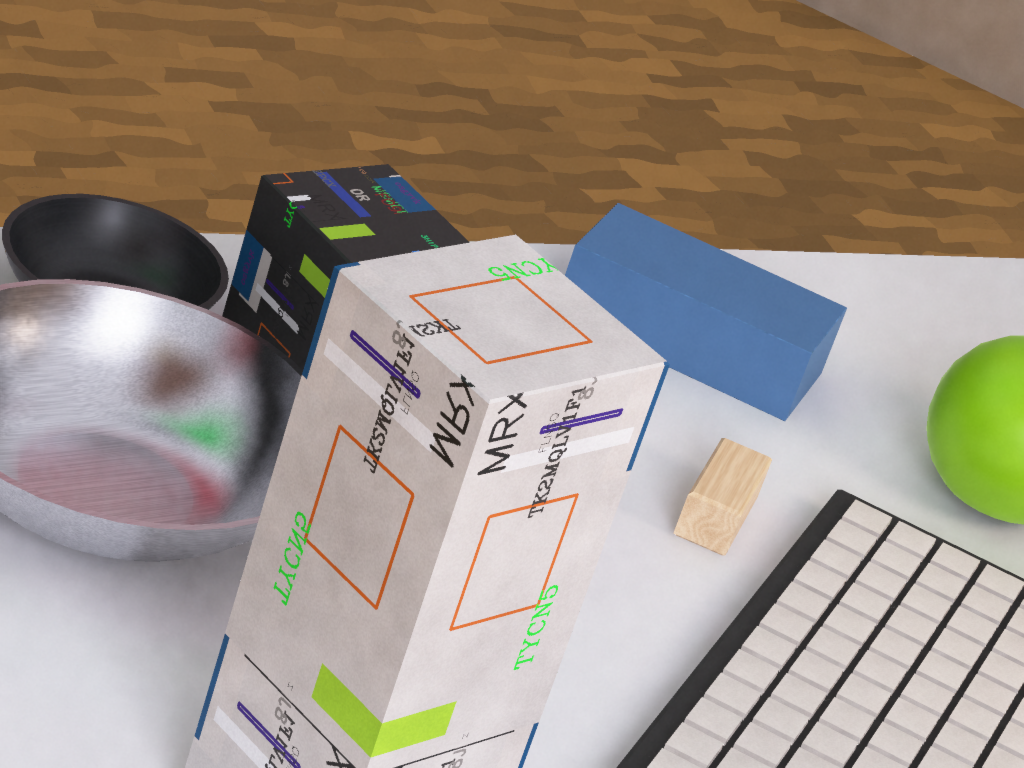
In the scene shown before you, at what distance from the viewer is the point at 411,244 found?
1218mm

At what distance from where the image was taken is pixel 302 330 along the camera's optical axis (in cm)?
122.2

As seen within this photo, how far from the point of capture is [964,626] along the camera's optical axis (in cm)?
121.8

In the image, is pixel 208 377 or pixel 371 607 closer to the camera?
pixel 371 607

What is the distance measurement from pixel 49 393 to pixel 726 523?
0.260 metres

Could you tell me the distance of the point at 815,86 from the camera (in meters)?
3.572

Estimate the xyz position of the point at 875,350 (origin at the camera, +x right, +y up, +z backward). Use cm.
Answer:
(15.9, 1.5, -142.0)

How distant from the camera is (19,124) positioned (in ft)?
9.805

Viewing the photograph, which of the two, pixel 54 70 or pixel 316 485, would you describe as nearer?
pixel 316 485

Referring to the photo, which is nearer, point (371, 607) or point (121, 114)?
point (371, 607)

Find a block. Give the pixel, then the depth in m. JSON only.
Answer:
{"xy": [708, 309], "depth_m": 1.338}

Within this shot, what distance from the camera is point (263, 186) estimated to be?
4.041 ft

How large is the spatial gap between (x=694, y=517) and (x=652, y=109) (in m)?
2.191

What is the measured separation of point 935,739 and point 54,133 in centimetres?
196.2

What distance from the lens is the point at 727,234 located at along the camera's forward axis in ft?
10.528

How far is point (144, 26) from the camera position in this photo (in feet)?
10.596

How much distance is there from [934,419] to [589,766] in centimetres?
27.5

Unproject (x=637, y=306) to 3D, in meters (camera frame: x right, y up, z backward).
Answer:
(0.052, 0.032, -1.350)
